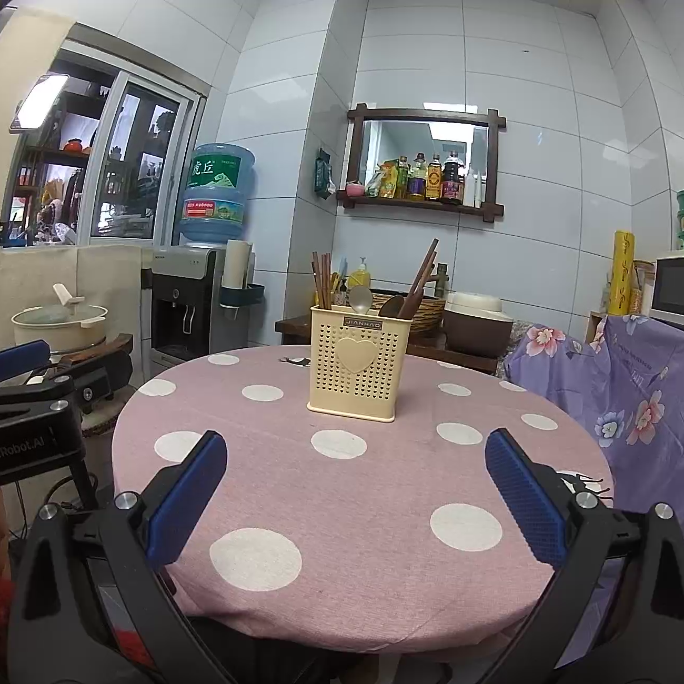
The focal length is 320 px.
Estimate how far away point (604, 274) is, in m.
1.17
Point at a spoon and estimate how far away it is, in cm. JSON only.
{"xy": [360, 295], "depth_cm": 47.7}
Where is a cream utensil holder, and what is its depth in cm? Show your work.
Position in the image: (356, 352)
Endpoints: (311, 355), (400, 370)
Apparent size = √((400 − 311)² + (370 − 355)²) = 90 px
Physical size ≈ 13.1 cm
Distance = focal length × physical size ÷ apparent size = 320 × 13.1 ÷ 90 = 46.6 cm
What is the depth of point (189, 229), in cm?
105.6
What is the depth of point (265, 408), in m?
0.47
